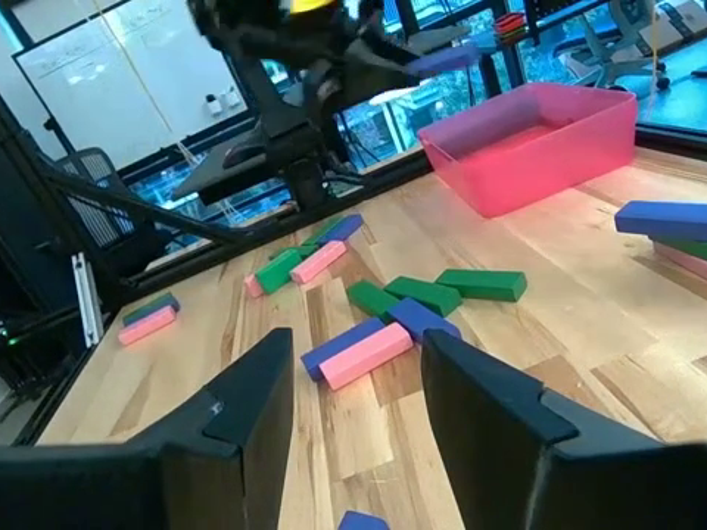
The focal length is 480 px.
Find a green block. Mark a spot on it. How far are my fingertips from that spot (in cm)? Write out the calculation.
Where the fingertips would meet: at (371, 347), depth ≈ 10.9 cm
Green block: at (498, 286), depth ≈ 38.6 cm
Forward = object depth - fingertip depth = 38.6 - 10.9 = 27.7 cm
Right of the fingertips ≈ 12.9 cm
Down from the fingertips ≈ -0.2 cm
Total distance = √(forward² + right² + down²) = √(27.7² + 12.9² + (-0.2)²) = 30.6 cm
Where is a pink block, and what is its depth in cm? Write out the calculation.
Pixel: (388, 343)
Edges: (326, 377), (407, 332)
Span in pixels = √((407 - 326)² + (377 - 332)²) = 93 px
Real span ≈ 7.3 cm
Depth = focal length · real span / span in pixels = 480 · 7.3 / 93 = 37.7 cm
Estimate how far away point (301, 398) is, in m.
0.386
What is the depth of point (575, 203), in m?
0.480
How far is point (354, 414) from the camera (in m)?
0.345
